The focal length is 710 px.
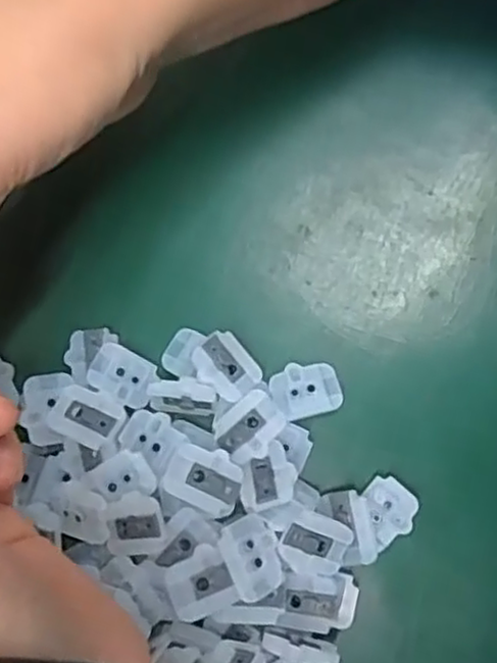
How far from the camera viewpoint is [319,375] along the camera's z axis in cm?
22.8

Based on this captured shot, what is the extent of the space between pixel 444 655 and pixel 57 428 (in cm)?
13.6

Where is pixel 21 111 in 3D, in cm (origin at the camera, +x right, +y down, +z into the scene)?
(-4.8, -4.7, 14.7)

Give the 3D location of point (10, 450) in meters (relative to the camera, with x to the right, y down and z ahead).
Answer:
(-0.063, 0.031, 0.188)

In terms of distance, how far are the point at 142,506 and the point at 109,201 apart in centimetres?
10.8

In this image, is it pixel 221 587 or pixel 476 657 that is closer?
pixel 221 587

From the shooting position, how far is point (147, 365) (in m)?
0.229

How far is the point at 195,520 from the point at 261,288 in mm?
88

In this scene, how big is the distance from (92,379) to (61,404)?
0.012 meters

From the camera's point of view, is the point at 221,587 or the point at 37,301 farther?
the point at 37,301

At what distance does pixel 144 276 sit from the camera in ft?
0.826

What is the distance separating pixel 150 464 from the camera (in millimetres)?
215

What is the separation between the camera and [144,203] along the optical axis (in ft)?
0.825

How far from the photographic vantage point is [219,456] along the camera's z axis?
209 mm

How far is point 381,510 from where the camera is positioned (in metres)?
0.220

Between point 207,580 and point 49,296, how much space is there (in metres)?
0.109

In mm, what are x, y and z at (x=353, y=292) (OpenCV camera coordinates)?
(38, -15, 257)

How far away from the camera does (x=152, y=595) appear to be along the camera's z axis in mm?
202

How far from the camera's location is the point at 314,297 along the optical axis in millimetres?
259

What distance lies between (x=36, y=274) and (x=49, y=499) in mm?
76
